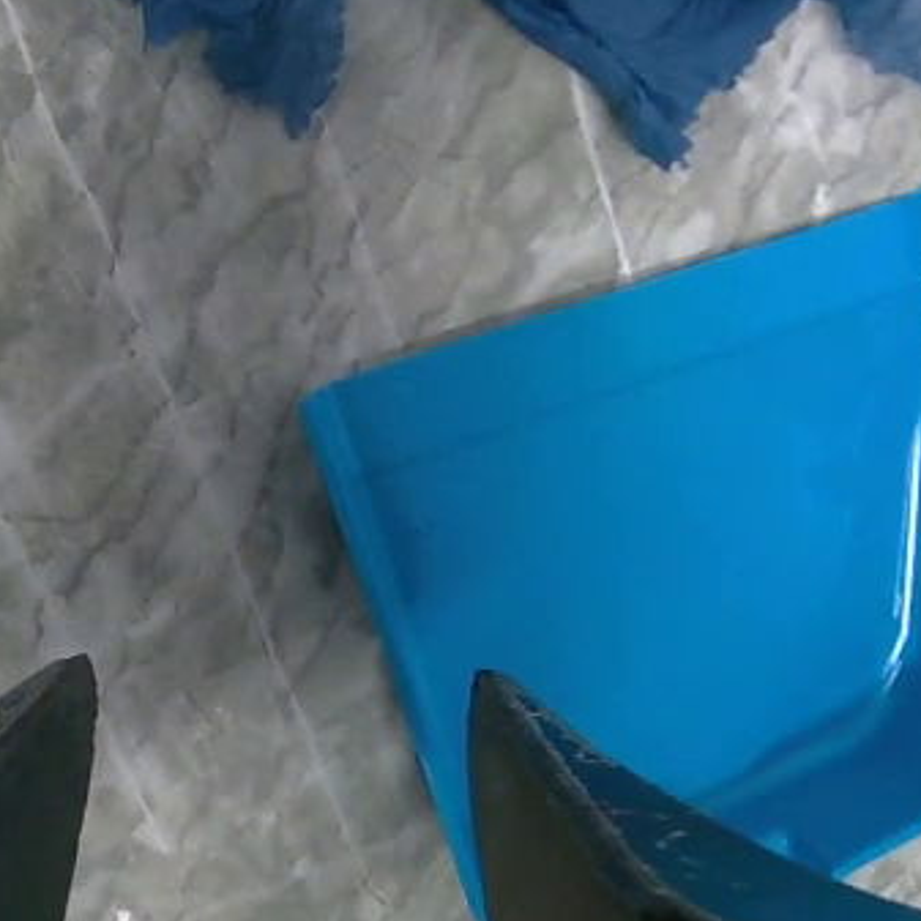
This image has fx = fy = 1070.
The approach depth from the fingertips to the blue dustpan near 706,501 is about 1.8 inches.
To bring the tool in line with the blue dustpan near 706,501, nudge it right.
